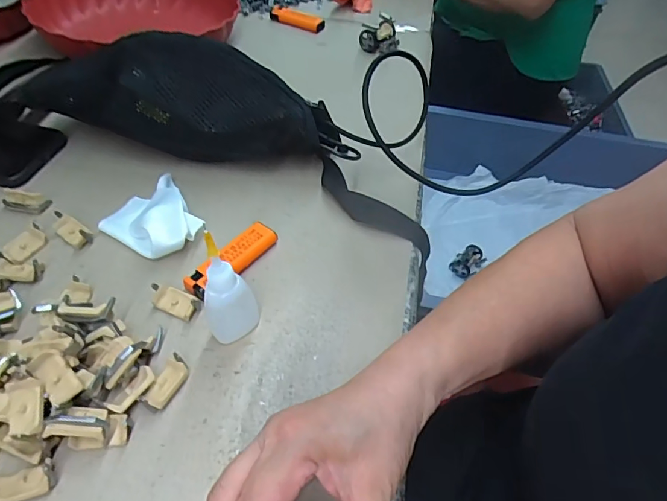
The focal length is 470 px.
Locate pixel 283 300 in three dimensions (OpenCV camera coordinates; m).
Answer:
(-0.037, 0.037, 0.352)

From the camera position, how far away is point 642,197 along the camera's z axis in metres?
0.272

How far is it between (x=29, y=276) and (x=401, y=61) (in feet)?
1.116

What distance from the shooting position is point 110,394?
11.54 inches

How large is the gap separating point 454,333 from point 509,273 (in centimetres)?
6.6

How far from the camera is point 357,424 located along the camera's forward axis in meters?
0.230

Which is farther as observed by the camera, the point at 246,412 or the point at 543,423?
the point at 246,412

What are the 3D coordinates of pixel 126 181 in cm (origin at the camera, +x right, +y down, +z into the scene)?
(-19.5, -6.5, 44.3)

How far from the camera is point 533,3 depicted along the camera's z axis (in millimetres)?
722

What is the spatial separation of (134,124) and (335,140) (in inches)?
7.22

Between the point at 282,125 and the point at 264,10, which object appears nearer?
the point at 282,125

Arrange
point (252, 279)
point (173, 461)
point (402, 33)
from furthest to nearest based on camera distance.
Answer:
point (402, 33) > point (252, 279) > point (173, 461)

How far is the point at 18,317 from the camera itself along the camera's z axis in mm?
330

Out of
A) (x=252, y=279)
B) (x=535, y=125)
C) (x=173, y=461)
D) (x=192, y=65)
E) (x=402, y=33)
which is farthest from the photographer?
(x=535, y=125)

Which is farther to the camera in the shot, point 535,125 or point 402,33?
point 535,125

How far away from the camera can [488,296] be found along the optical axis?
0.306 meters

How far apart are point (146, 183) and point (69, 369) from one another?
208 millimetres

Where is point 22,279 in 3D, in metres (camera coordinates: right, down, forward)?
(-0.233, 0.022, 0.352)

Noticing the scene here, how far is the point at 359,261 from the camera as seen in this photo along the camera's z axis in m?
0.388

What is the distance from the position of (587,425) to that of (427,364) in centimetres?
9.2

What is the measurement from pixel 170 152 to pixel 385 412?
0.325 m

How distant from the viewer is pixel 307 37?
67.5 centimetres

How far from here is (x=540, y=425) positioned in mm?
225
